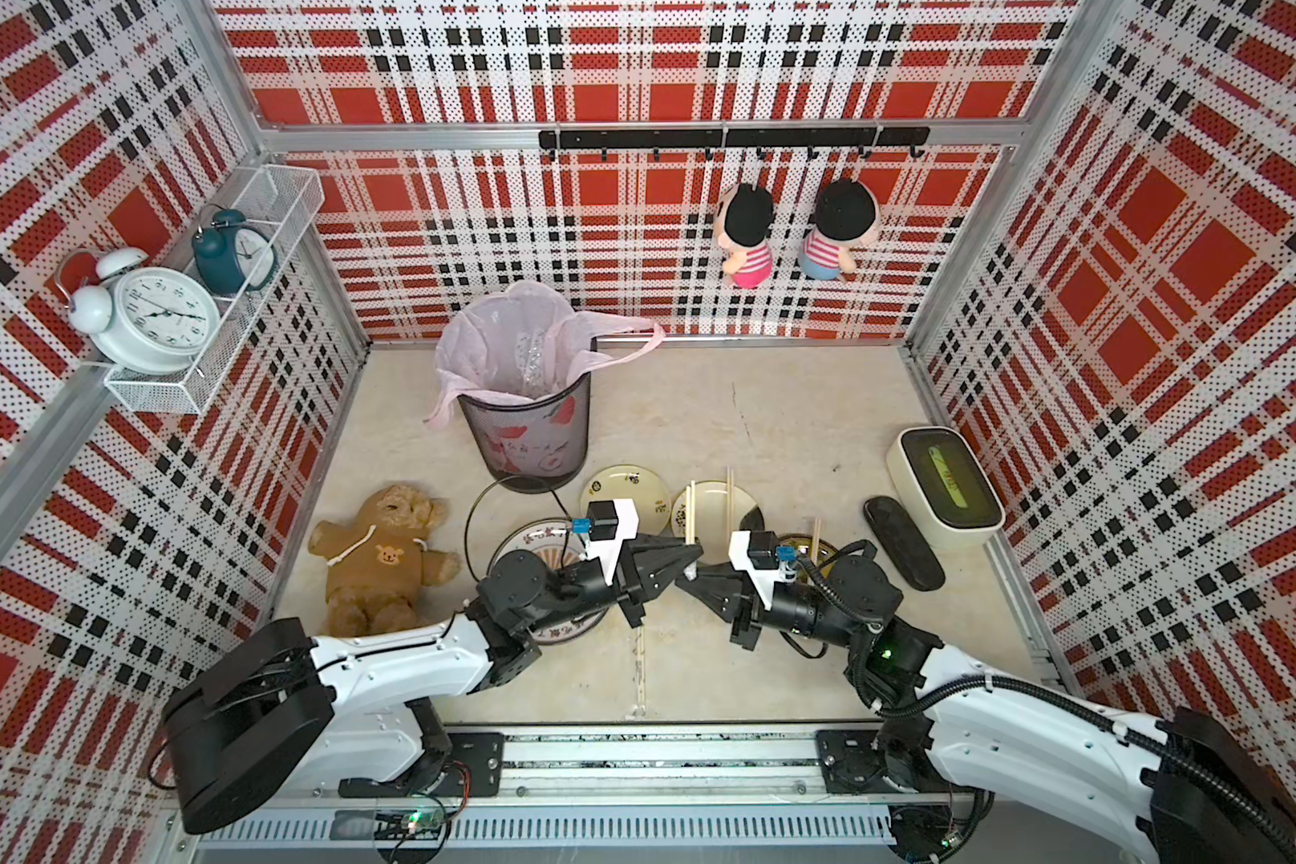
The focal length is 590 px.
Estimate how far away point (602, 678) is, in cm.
82.4
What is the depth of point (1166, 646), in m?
0.72
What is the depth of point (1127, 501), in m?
0.77
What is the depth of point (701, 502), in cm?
99.3
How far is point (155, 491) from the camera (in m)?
0.73
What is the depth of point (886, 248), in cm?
111.8
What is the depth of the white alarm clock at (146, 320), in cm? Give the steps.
Real size ≈ 12.3 cm
Opposite edges: (120, 371), (171, 269)
Size in pixels = sqrt((171 - 120)^2 + (371 - 269)^2) = 114 px
Depth = focal length * real size / size in pixels = 590 * 12.3 / 114 = 63.7 cm
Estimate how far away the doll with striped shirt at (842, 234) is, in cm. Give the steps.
Real size ≈ 10.0 cm
Opposite edges: (812, 226), (872, 241)
Size in pixels = sqrt((872 - 812)^2 + (241 - 226)^2) = 62 px
Depth = focal length * real size / size in pixels = 590 * 10.0 / 62 = 95.2 cm
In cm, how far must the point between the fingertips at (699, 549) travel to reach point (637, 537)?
7.0
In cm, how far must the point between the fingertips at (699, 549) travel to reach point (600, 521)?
14.3
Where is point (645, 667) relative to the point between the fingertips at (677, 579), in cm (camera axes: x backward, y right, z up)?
-12.6, -3.1, -16.3
